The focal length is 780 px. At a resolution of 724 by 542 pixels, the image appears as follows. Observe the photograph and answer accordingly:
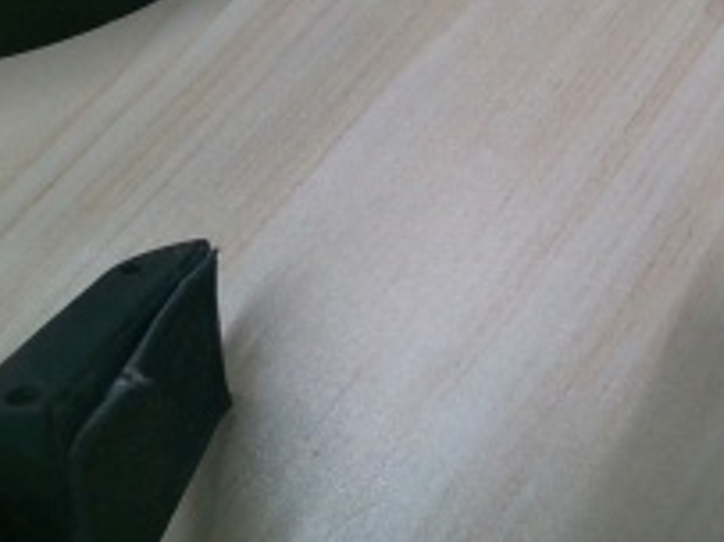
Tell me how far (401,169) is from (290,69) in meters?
0.03

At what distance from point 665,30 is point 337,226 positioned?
0.222 ft

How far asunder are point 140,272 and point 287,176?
43 millimetres

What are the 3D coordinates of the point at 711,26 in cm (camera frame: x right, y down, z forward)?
(6.1, -4.3, 12.8)

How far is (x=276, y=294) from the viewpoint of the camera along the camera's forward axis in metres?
0.11

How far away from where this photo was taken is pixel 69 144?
0.13 metres

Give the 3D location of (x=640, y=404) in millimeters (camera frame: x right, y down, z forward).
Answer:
(37, 18, 101)

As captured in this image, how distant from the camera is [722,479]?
0.10m

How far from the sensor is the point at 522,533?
9.6cm

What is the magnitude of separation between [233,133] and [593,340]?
64 millimetres

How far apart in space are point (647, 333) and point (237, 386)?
0.186 feet

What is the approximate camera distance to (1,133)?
12.9cm

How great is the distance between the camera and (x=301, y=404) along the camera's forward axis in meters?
0.10

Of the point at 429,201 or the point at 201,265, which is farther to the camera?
the point at 429,201

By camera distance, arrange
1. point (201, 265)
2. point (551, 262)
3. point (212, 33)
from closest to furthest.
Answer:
point (201, 265)
point (551, 262)
point (212, 33)

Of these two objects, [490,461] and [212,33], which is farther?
[212,33]

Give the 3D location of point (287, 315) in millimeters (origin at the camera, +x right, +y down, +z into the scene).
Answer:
(-10, 6, 111)

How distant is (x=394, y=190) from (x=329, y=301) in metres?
0.02

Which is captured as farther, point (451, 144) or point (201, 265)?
point (451, 144)

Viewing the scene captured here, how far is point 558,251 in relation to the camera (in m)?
0.11

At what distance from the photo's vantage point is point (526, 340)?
4.18 inches

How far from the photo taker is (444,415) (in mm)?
103

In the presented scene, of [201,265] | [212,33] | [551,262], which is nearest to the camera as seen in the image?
[201,265]
